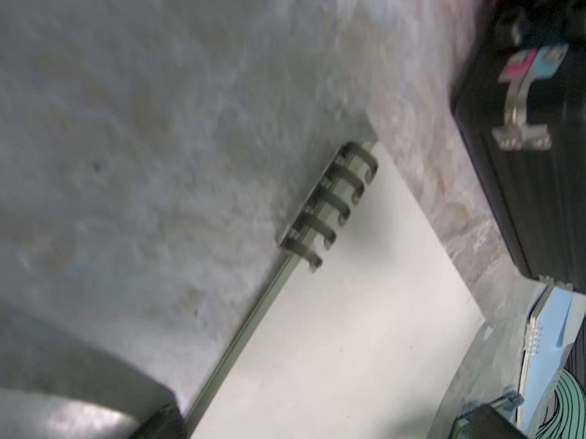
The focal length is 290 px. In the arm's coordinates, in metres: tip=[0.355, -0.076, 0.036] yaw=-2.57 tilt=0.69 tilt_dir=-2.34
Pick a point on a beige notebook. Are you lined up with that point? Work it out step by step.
Beige notebook: pixel (313, 425)
Spot straight below the gripper: (278, 364)
Gap right in the picture ≈ 0.016 m
Gap up in the picture ≈ -0.039 m
Picture right, in the arm's axes = (cos(yaw), sin(yaw)) = (cos(-2.57), sin(-2.57)) = (-0.841, -0.541)
Picture up, in the arm's axes = (-sin(yaw), cos(yaw)) = (0.541, -0.841)
Move = gap right * picture right + gap up * picture up = 0.016 * (-0.841, -0.541) + (-0.039) * (0.541, -0.841) = (-0.035, 0.024) m
Target = tip + move = (0.355, -0.076) + (-0.035, 0.024) = (0.320, -0.052) m
Length of the move = sqrt((-0.035)^2 + 0.024^2) = 0.042 m
Lined up (within 0.02 m)? 0.042 >= 0.02, so no
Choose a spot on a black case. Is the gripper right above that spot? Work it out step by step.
Black case: pixel (563, 174)
Spot straight below the gripper: (278, 364)
Gap right in the picture ≈ 0.132 m
Gap up in the picture ≈ 0.065 m
Picture right, in the arm's axes = (cos(yaw), sin(yaw)) = (cos(-2.57), sin(-2.57)) = (-0.841, -0.541)
Picture up, in the arm's axes = (-sin(yaw), cos(yaw)) = (0.541, -0.841)
Move = gap right * picture right + gap up * picture up = 0.132 * (-0.841, -0.541) + 0.065 * (0.541, -0.841) = (-0.076, -0.126) m
Target = tip + move = (0.355, -0.076) + (-0.076, -0.126) = (0.279, -0.202) m
Length of the move = sqrt((-0.076)^2 + (-0.126)^2) = 0.147 m
Lined up (within 0.02 m)? 0.147 >= 0.02, so no
